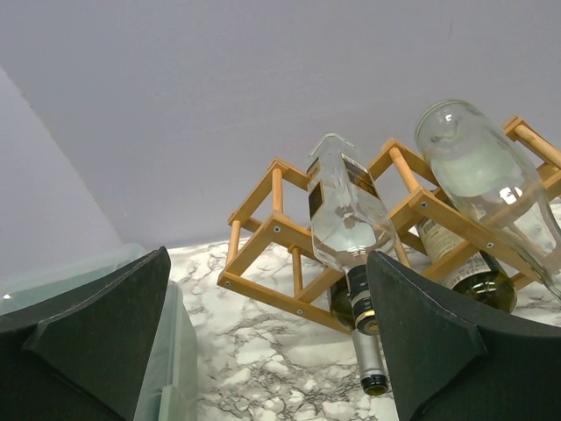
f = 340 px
lateral correction for the wine bottle at [366, 346] - Right
the wine rack at [422, 203] L/R of the jaws - Right
fingertips → the brown label at [316, 195] - 24.5 centimetres
forward distance from the fingertips along the gripper's axis to the wine bottle at [366, 346] - 5.2 centimetres
